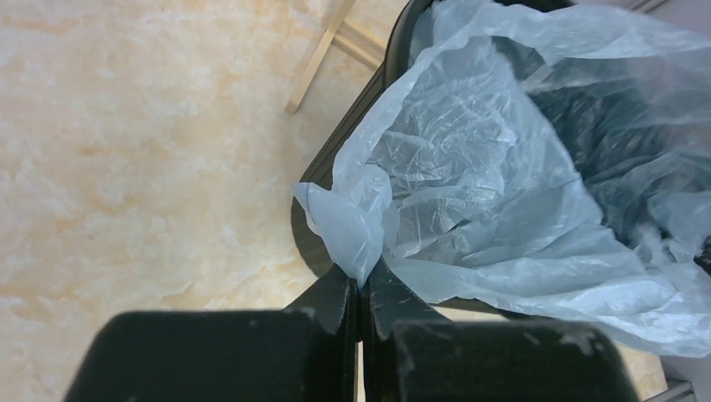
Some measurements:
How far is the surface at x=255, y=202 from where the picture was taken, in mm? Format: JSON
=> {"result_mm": 396}
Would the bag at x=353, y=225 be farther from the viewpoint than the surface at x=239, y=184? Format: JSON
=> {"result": false}
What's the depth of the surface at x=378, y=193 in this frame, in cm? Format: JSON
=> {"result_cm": 12.7}
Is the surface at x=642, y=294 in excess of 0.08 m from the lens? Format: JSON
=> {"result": true}
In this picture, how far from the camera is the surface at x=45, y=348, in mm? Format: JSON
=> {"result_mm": 290}
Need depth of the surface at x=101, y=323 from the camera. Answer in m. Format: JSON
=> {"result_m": 0.310}
